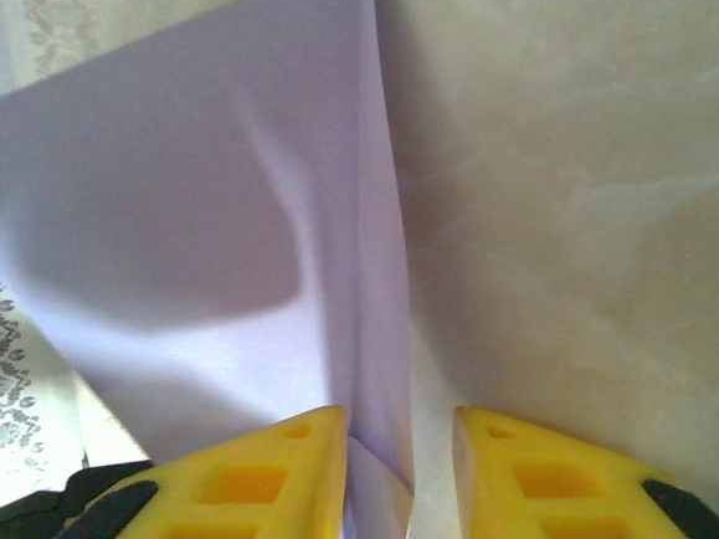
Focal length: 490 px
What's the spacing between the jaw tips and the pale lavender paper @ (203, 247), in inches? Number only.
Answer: 2.7
